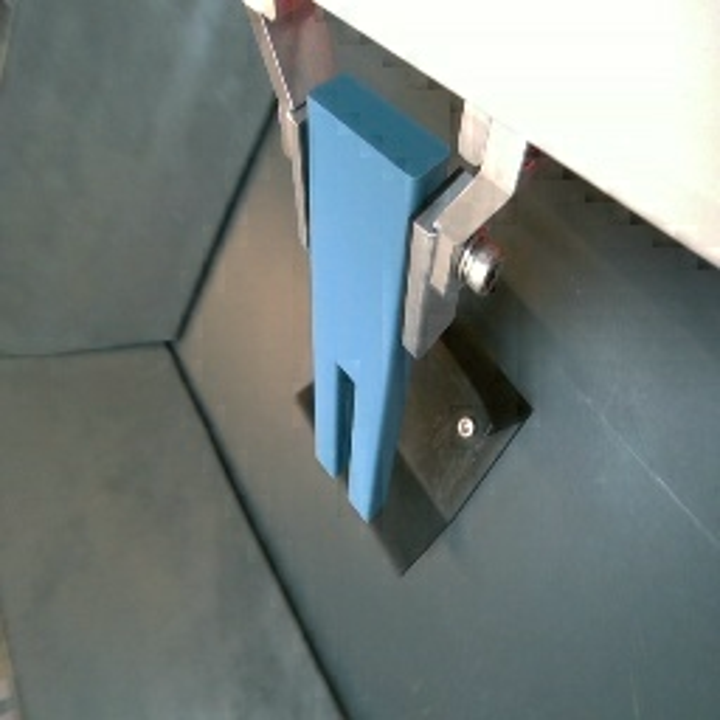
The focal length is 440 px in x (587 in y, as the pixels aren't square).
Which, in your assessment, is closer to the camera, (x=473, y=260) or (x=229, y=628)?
(x=473, y=260)

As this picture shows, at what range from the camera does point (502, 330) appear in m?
0.273

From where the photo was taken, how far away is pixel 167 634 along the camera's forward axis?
1.169ft

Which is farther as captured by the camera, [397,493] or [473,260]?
[397,493]

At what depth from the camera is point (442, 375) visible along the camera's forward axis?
11.31 inches

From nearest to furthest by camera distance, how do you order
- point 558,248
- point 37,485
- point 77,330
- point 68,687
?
point 558,248 < point 68,687 < point 37,485 < point 77,330

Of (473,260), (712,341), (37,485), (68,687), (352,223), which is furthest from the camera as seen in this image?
(37,485)

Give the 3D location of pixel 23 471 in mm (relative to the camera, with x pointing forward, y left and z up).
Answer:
(417, 315, -80)

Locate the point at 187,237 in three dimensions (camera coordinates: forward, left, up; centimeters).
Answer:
(42.3, 15.9, 8.9)

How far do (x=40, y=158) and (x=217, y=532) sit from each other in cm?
30.3

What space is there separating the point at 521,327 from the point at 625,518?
9.6 centimetres

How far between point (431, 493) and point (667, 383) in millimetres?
141

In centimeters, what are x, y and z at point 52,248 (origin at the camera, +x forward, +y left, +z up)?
(42.9, 29.6, 8.2)

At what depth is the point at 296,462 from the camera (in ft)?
1.216

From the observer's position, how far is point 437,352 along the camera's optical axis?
0.238 m

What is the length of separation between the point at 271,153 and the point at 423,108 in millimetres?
148

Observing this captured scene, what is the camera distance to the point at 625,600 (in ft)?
0.768

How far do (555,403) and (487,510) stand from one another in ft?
0.216

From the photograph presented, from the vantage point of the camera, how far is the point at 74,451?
42.5 cm

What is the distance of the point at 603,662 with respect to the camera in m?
0.240

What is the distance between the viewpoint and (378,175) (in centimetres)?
11.1

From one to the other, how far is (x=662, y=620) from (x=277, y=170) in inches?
14.06

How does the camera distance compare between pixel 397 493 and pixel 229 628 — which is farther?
pixel 229 628
